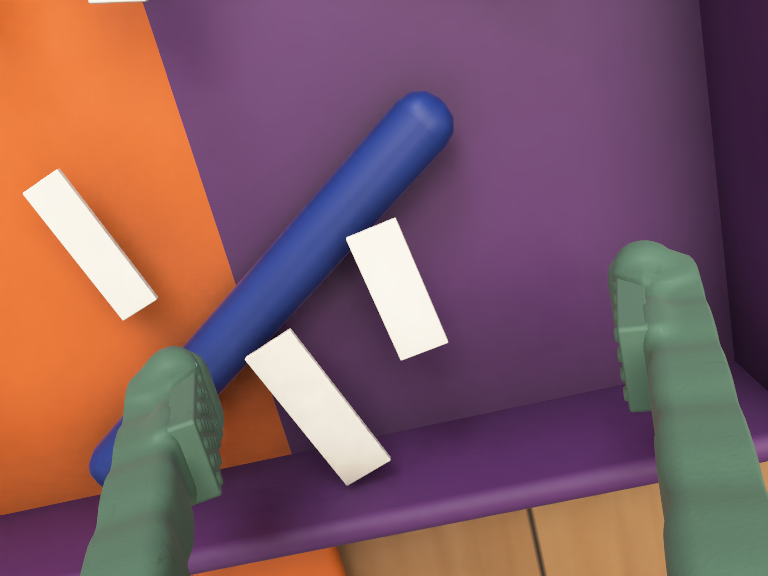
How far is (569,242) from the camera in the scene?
21.1cm

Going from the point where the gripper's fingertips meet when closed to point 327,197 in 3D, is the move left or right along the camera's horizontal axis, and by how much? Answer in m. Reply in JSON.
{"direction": "left", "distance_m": 0.021}

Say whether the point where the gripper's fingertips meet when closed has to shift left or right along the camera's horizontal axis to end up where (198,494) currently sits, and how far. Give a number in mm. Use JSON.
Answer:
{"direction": "left", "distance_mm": 43}

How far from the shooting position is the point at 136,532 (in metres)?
0.107

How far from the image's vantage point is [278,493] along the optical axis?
8.48 inches

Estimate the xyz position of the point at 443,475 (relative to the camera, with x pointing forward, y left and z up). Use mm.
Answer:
(203, -17, -54)

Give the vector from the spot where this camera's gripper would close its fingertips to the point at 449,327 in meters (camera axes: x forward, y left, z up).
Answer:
(0.048, -0.015, 0.000)

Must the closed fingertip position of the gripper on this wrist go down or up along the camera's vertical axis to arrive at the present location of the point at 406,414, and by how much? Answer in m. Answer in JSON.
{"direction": "down", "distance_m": 0.029}

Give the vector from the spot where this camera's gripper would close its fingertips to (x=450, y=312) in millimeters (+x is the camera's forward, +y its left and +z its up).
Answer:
(46, -15, 5)

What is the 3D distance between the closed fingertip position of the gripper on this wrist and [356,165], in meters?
0.050

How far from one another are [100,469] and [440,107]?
0.492ft

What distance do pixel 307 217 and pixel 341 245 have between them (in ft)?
0.040

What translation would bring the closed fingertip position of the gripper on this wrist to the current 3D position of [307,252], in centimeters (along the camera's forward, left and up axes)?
(2.2, 2.7, 2.3)

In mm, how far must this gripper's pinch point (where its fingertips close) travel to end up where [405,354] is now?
20

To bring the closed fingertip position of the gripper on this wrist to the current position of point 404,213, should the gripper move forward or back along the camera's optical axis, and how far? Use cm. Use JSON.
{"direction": "forward", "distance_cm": 3.6}

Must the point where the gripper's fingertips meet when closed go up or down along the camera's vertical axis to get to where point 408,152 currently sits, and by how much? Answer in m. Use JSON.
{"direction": "up", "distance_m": 0.048}

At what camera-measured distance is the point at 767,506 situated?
0.080m

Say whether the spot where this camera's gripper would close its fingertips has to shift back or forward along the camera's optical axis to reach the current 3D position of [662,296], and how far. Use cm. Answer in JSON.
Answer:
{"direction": "back", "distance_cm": 3.1}

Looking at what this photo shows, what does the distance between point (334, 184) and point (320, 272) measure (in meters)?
0.025

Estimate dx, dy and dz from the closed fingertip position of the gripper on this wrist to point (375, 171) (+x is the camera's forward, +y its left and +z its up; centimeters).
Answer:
(1.5, 0.8, 4.4)
